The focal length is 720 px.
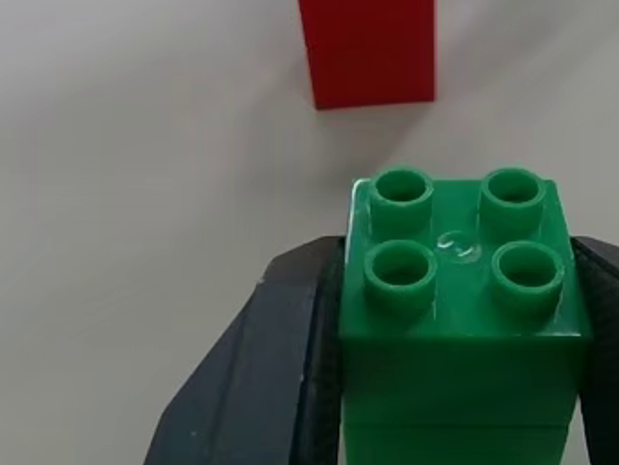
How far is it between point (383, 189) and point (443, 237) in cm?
1.1

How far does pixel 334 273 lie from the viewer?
0.089 metres

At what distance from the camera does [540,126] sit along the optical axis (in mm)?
174

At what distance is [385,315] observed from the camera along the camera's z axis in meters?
0.088

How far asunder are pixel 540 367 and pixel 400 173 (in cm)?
3.3

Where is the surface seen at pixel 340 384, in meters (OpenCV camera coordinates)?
(0.004, 0.019, 0.090)

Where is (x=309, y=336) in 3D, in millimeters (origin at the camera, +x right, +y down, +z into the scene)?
(0, 10, 73)

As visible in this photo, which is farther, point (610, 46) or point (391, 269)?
point (610, 46)

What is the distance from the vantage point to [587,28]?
0.199 m

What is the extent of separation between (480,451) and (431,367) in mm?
23

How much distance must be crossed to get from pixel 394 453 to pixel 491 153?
88 mm

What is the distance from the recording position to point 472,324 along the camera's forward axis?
86mm

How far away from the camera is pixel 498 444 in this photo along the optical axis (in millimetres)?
102

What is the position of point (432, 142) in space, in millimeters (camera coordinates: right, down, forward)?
(31, -22, 176)

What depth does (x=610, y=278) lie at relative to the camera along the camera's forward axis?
0.080 m

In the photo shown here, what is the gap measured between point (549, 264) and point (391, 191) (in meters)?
0.026

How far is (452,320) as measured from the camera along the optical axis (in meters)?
0.087

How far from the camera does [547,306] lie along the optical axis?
0.274 ft

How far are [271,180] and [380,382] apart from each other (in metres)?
0.090

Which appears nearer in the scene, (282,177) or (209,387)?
(209,387)
